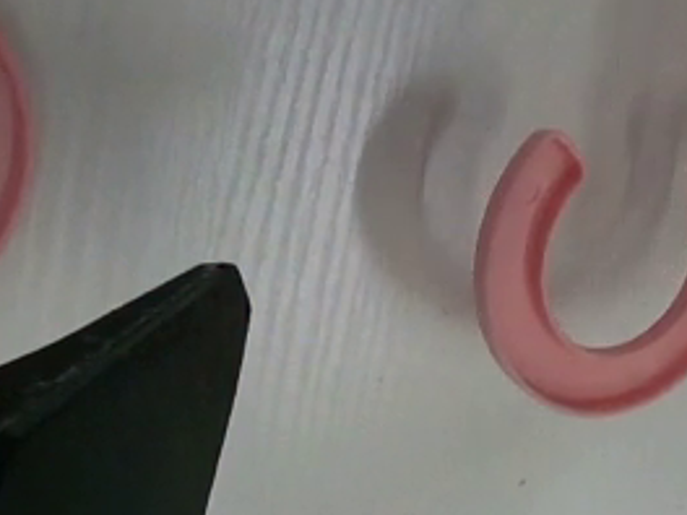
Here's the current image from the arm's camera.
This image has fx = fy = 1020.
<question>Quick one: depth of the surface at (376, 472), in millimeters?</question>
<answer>258 millimeters.</answer>
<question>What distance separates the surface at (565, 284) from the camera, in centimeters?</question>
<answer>26.4 centimeters.</answer>
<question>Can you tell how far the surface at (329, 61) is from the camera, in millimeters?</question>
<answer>219 millimeters.</answer>
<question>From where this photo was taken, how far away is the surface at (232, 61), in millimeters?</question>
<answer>211 millimeters.</answer>
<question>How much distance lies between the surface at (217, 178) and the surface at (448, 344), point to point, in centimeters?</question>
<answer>7.5 centimeters.</answer>
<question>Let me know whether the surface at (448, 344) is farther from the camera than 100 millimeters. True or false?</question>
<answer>True.</answer>
